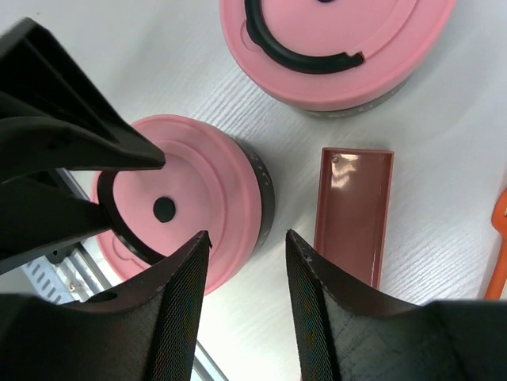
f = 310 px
Relative to the orange fork @ 499,220, is the black curved handle @ 295,61 on the left or the right in the image?

left

Up or down: where is the orange fork @ 499,220 in the image relative to the black curved handle @ 295,61?

down

If the gripper moves 18 mm straight forward, do its fingertips overshoot the position level with the orange fork @ 499,220? (yes/no)

No

If the gripper were moved 38 mm forward, would its fingertips pass beyond the black curved handle @ 295,61? (yes/no)

No

